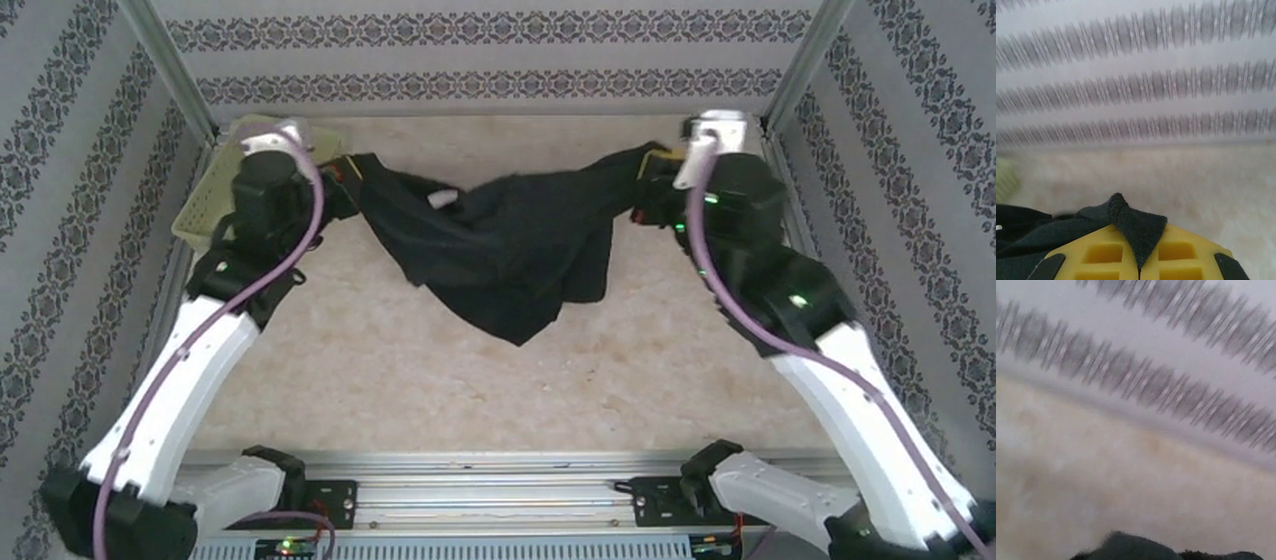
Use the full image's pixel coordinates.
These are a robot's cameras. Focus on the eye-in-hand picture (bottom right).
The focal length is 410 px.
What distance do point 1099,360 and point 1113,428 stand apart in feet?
0.336

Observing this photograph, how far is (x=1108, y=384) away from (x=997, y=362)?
0.149 m

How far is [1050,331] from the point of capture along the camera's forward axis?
534 mm

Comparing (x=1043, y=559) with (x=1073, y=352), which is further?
(x=1073, y=352)

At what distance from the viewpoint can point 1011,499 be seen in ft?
1.503

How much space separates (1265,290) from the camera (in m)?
0.494

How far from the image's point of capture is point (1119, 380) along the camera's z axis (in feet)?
1.927

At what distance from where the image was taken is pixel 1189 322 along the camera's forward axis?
1.721 feet

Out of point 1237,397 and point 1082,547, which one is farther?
point 1237,397

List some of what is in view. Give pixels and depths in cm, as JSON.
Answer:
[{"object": "table", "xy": [1048, 478], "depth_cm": 49.8}, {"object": "patterned wall", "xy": [1257, 300], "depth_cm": 50.2}]

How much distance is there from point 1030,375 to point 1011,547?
251 millimetres

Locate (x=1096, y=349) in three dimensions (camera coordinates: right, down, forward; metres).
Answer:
(-0.051, -0.091, 0.553)

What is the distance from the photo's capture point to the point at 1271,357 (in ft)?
1.842

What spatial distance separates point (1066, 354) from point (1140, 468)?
0.183 metres

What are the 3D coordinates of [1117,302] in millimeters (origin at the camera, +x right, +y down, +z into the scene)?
(-21, -139, 506)

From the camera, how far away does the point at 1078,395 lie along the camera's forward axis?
605mm

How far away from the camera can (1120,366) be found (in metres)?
0.571

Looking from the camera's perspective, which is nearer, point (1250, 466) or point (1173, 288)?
point (1173, 288)
